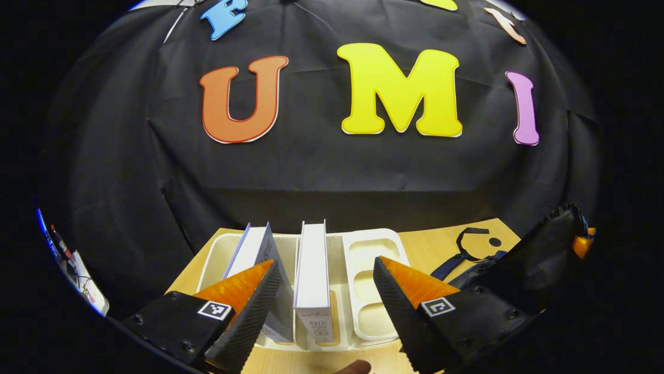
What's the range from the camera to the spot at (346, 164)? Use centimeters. 49.8
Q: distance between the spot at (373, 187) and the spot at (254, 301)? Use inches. 18.2
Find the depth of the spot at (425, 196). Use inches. 20.0
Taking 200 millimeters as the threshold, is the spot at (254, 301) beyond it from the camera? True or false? False.
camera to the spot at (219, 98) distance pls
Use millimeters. 433
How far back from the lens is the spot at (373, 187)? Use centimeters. 51.2
